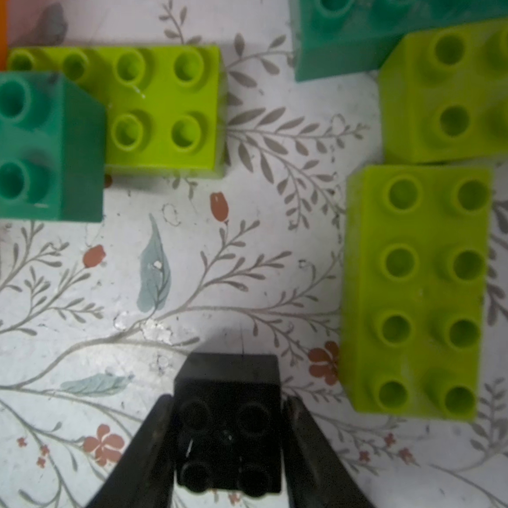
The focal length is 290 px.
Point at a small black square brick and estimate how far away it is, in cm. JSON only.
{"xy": [228, 426], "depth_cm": 8.3}
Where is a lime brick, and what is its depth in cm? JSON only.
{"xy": [414, 290], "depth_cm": 7.7}
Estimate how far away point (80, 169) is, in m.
0.08
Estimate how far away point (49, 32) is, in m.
0.11
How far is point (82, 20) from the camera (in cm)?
10.5
